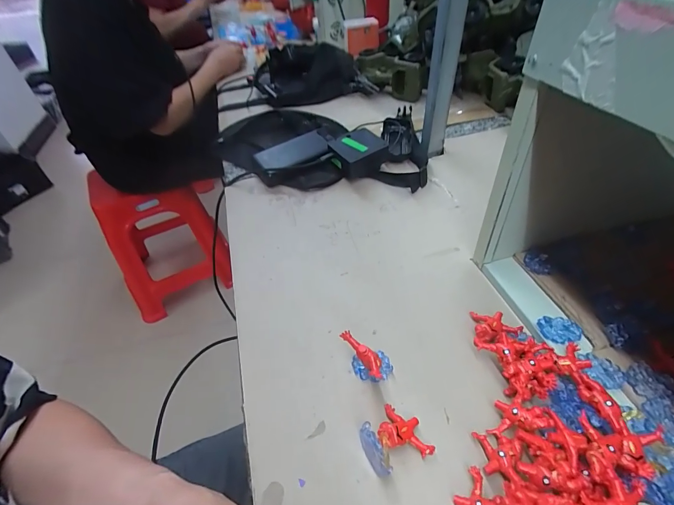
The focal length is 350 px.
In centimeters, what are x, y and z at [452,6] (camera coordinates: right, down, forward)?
(15.3, -32.7, 46.4)

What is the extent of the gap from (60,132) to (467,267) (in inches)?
109.34

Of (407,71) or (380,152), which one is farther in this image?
(407,71)

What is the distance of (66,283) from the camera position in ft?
5.835

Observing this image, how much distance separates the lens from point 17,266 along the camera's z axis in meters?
1.693

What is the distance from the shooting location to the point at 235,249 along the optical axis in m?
0.468

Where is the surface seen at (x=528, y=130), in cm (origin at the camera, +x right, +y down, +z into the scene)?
(16.8, -10.7, 30.6)

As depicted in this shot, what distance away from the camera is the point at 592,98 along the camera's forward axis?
237 millimetres

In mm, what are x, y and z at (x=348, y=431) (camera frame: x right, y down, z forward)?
(10, 155, 301)

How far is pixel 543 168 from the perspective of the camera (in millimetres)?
349

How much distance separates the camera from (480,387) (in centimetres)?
32.6

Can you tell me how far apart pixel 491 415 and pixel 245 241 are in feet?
1.154

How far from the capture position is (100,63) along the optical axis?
0.797 metres

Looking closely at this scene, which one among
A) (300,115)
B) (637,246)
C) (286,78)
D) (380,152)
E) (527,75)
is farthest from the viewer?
(286,78)

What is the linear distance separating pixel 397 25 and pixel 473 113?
0.382 metres

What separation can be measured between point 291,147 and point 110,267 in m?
1.725

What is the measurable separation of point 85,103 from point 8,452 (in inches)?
33.92

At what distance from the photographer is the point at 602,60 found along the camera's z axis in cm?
22.6

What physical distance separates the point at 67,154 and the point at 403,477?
276.2 cm

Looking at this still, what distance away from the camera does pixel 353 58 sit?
0.797m

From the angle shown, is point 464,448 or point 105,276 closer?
point 464,448

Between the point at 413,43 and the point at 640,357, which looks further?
the point at 413,43

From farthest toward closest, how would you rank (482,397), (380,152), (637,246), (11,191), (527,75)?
1. (11,191)
2. (380,152)
3. (637,246)
4. (482,397)
5. (527,75)
